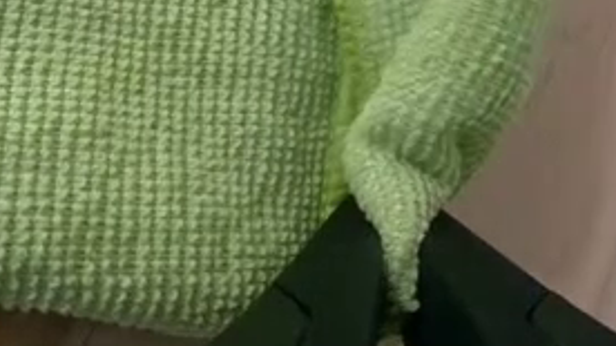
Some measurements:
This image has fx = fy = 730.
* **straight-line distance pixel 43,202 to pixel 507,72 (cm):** 6.5
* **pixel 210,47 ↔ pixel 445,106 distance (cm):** 3.5
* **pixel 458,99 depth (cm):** 9.8
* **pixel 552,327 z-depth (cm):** 6.8
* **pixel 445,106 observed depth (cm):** 9.8
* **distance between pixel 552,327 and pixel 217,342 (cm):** 3.1
